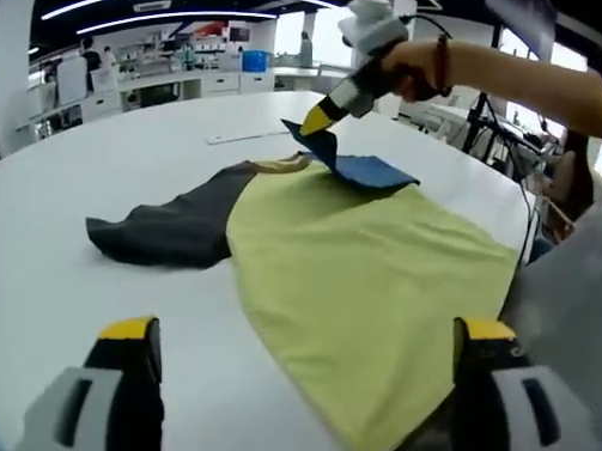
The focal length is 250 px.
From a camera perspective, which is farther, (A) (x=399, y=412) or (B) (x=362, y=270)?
(B) (x=362, y=270)

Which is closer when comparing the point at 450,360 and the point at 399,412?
the point at 399,412

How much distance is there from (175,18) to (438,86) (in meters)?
6.92

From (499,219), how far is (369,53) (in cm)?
39.4

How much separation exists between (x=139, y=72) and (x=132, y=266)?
4.25 meters

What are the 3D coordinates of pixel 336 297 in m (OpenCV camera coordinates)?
(0.034, 0.068, 0.230)

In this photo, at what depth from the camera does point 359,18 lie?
0.683 feet

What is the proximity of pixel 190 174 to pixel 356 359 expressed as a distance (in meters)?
0.38

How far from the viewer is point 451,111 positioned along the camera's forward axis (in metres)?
1.94

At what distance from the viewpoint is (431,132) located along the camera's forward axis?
2.73 metres

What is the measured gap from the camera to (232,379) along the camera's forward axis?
0.16m

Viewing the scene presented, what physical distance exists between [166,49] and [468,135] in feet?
20.46

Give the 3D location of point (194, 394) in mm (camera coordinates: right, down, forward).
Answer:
(-79, 125, 144)

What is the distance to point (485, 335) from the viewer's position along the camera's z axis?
77mm

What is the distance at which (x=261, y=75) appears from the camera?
2.25 metres

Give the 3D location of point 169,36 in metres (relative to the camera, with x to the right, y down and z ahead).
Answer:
(-3.176, -4.465, 4.150)

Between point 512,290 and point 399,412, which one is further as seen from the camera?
point 512,290

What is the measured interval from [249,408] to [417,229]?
0.30 m

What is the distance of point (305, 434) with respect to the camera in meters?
0.13

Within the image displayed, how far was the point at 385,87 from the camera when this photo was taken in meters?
0.24

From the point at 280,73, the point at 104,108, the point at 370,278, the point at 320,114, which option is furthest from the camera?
the point at 280,73

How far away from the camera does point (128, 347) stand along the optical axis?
6.9cm

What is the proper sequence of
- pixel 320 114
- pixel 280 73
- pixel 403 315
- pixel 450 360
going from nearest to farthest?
1. pixel 450 360
2. pixel 403 315
3. pixel 320 114
4. pixel 280 73
